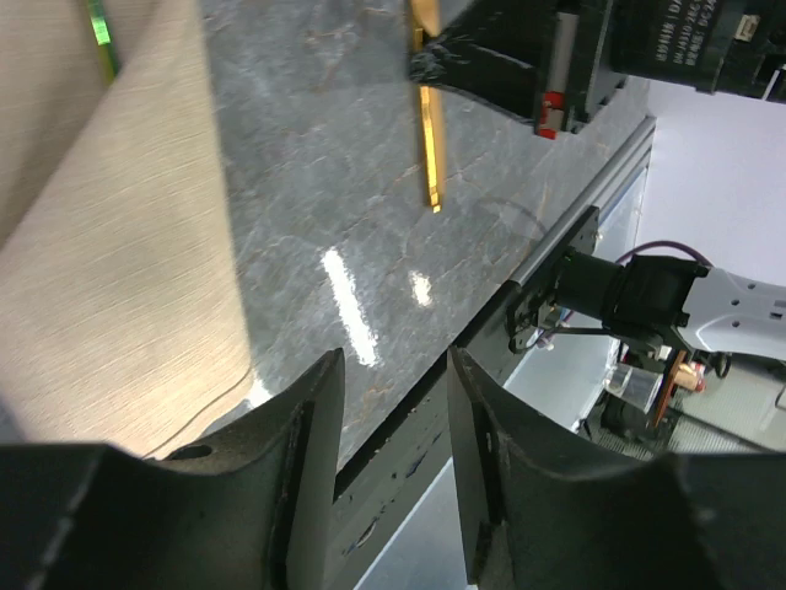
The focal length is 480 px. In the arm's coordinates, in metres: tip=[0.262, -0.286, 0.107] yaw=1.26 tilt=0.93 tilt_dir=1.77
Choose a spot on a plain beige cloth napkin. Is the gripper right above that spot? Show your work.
Plain beige cloth napkin: pixel (124, 341)
Where the gripper would land: (243, 283)
Gap right in the picture ≈ -0.052 m
Gap up in the picture ≈ 0.000 m
Picture right, in the arm's axes = (cos(yaw), sin(yaw)) = (cos(1.26), sin(1.26)) = (0.306, 0.952)
Picture up, in the arm's axes = (-sin(yaw), cos(yaw)) = (-0.952, 0.306)
Move = gap right * picture right + gap up * picture up = -0.052 * (0.306, 0.952) + 0.000 * (-0.952, 0.306) = (-0.016, -0.050) m
Target = tip + move = (0.262, -0.286) + (-0.016, -0.050) = (0.246, -0.336) m
Distance to move = sqrt((-0.016)^2 + (-0.050)^2) = 0.052 m
Lined up (within 0.02 m)? 0.052 >= 0.02, so no
